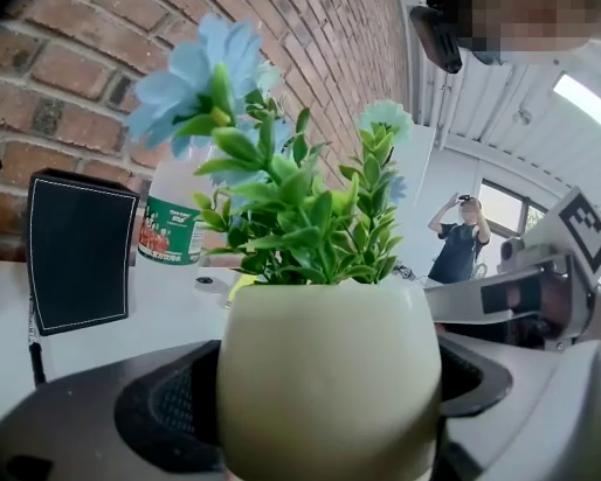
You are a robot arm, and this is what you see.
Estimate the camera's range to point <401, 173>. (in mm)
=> Depth: 1052mm.
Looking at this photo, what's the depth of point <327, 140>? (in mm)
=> Around 476mm.
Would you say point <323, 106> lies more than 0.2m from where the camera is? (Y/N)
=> Y
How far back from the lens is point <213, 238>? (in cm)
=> Approximately 31.2cm.
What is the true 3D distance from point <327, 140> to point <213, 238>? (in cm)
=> Roughly 40.8cm in a straight line.
